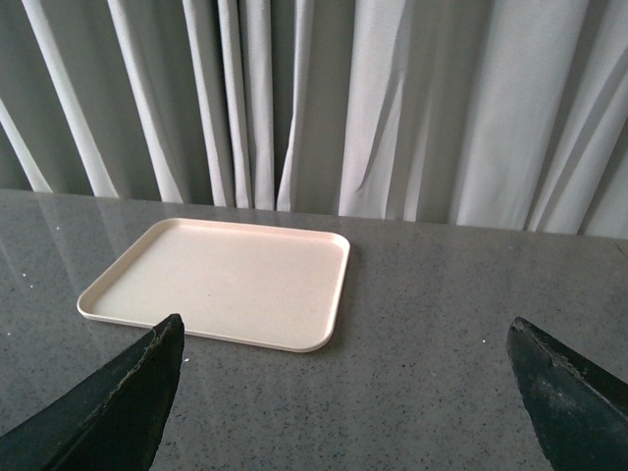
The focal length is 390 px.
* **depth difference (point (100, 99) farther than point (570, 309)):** 170 millimetres
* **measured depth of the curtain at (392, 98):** 508 millimetres
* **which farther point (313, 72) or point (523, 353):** point (313, 72)
